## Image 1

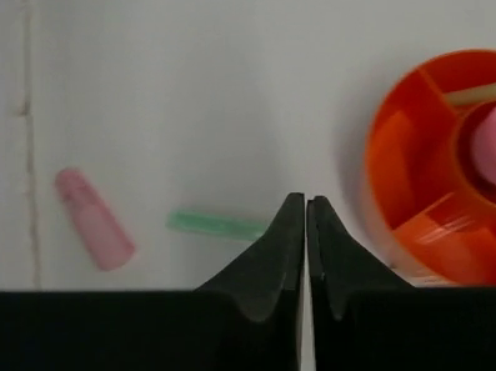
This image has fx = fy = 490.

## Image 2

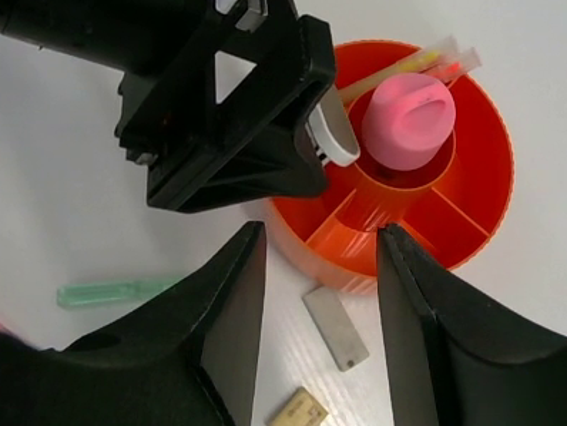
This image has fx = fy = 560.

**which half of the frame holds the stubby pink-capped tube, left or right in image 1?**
left

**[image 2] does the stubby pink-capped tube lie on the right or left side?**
right

